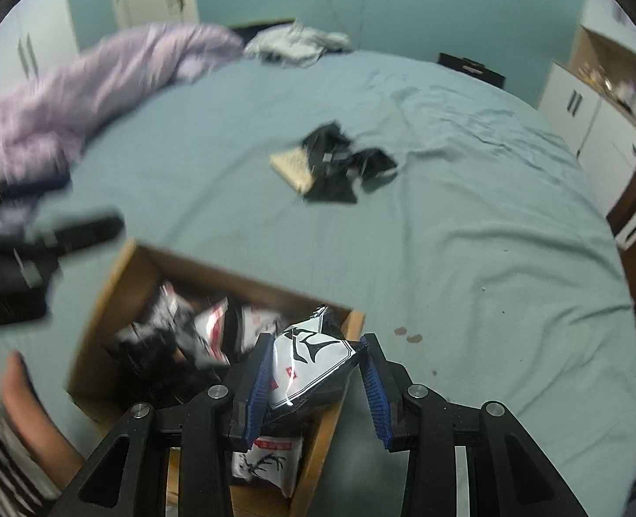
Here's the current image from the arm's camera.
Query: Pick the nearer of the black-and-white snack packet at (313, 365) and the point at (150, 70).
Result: black-and-white snack packet at (313, 365)
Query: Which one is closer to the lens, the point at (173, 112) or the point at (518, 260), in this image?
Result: point at (518, 260)
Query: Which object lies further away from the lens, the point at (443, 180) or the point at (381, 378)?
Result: point at (443, 180)
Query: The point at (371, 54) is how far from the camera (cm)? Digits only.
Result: 67.5
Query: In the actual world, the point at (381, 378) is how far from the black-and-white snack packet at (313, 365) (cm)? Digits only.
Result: 3.0
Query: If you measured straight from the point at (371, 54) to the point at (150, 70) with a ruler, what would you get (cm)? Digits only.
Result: 65.4
